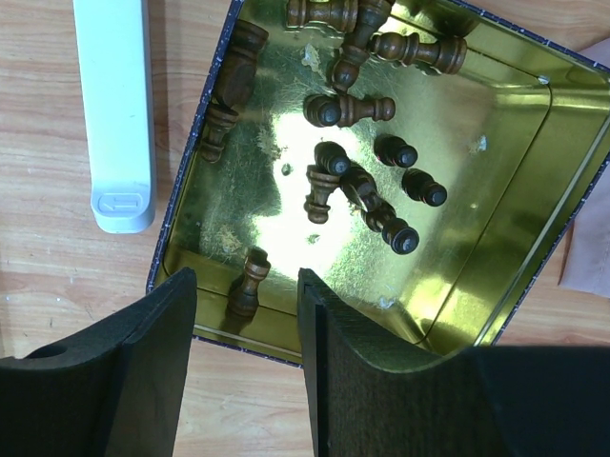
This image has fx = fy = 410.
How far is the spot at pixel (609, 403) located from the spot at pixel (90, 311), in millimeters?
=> 252 mm
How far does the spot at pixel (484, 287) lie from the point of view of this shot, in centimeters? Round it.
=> 23 cm
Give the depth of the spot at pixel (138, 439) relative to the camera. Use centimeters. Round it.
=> 8 cm
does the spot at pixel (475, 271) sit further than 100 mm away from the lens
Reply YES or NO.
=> YES
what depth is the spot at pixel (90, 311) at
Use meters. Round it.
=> 0.23 m
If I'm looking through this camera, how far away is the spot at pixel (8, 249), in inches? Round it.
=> 8 in
